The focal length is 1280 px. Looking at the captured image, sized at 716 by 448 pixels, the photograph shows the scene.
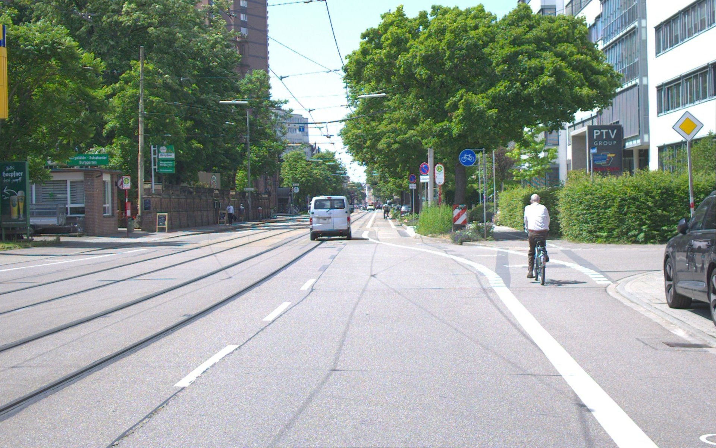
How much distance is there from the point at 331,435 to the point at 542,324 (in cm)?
836

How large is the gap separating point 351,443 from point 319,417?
89cm

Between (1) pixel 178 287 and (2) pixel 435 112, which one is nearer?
(1) pixel 178 287

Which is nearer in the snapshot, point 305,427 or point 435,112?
point 305,427

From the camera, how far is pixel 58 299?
2091 centimetres

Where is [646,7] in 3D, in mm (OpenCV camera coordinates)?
(15852, -11497, 69771)

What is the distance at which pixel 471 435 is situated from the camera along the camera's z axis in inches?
337

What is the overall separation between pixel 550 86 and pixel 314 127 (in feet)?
107

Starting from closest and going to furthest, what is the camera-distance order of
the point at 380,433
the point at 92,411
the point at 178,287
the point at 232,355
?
1. the point at 380,433
2. the point at 92,411
3. the point at 232,355
4. the point at 178,287

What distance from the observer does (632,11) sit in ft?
243

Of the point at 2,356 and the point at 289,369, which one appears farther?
the point at 2,356

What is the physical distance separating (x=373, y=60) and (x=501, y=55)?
22.3 feet

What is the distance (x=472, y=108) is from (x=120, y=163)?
39381mm

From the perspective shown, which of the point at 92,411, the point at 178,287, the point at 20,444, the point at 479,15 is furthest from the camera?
the point at 479,15

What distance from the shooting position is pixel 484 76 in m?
55.8

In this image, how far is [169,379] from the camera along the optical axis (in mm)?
11156

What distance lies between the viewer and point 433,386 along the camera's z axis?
427 inches

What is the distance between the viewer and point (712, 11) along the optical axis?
189 feet

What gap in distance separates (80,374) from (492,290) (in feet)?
37.3

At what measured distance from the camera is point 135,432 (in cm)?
866

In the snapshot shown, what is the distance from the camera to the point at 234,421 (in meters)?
9.05

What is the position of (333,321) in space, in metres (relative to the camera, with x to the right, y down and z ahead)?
(-0.28, 1.31, 16.52)

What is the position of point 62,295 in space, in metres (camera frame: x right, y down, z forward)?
(-4.97, 1.28, 21.65)
